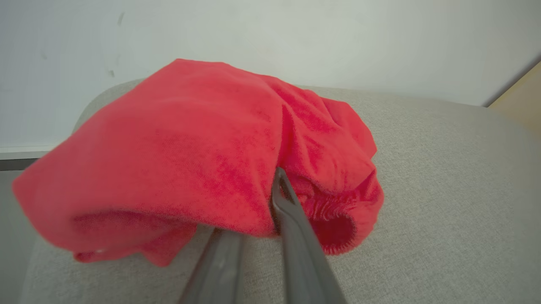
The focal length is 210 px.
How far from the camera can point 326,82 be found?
0.449 meters

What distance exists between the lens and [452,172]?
19.3 centimetres

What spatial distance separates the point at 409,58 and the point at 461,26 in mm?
110

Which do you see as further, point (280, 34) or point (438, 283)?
point (280, 34)

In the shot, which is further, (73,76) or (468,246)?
(73,76)

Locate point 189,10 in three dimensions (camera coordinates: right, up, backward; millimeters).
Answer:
(-123, 237, -302)

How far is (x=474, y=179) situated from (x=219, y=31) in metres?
0.397

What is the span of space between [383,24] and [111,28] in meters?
0.460

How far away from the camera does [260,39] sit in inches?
13.97

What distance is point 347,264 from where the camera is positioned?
11.3 centimetres

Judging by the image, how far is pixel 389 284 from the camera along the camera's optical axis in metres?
0.110

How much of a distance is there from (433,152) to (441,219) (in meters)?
0.088

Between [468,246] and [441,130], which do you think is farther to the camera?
[441,130]

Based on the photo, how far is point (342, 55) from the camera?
0.408 m

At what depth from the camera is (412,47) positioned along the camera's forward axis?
1.367 ft

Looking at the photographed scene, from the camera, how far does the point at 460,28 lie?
39.7 centimetres

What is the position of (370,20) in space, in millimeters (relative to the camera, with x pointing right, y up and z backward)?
(180, 267, -361)

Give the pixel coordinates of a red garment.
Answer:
[181, 147]
